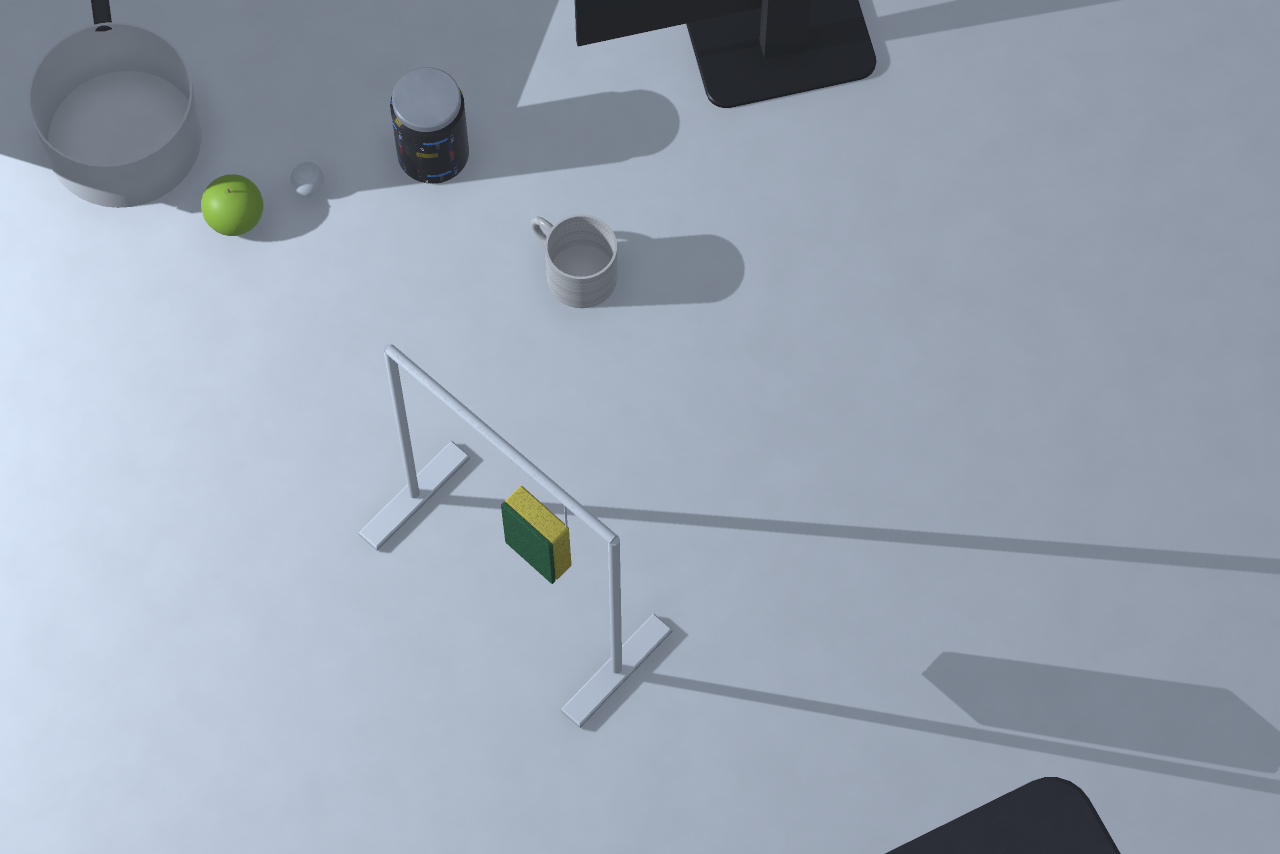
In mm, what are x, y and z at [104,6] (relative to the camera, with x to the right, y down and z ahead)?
(-659, -517, 4033)

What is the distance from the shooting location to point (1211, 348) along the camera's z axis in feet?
13.058

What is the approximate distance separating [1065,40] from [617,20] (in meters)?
0.583

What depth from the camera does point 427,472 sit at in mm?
3905

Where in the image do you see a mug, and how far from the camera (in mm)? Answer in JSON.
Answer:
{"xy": [579, 259], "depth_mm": 4023}

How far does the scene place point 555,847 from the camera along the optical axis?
373.7 cm

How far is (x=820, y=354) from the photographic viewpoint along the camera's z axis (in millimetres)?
3977

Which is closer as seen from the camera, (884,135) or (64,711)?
(64,711)

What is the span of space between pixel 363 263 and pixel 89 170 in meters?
0.349

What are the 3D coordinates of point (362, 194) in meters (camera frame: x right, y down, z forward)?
(-0.344, -0.288, 4.063)

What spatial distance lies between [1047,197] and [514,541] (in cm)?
89.0

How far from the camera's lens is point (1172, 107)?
4109 millimetres

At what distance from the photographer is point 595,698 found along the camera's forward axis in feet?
12.448

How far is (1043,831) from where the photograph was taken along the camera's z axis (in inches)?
128.72

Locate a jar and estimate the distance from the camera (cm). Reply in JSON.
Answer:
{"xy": [429, 125], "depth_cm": 393.4}

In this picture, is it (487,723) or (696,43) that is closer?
(487,723)

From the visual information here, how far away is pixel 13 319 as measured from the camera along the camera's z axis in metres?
3.997

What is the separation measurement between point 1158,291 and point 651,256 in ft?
2.040

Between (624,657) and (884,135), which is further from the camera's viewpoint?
(884,135)
